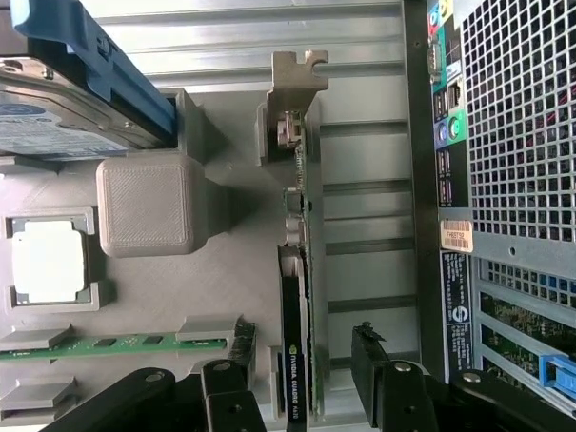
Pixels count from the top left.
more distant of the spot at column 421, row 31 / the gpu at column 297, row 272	The spot at column 421, row 31.
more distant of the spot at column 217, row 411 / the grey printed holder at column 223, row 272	The grey printed holder at column 223, row 272.
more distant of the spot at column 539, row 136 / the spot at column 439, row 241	The spot at column 439, row 241.
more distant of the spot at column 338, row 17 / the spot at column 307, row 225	The spot at column 338, row 17.
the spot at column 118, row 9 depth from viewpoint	25 cm.
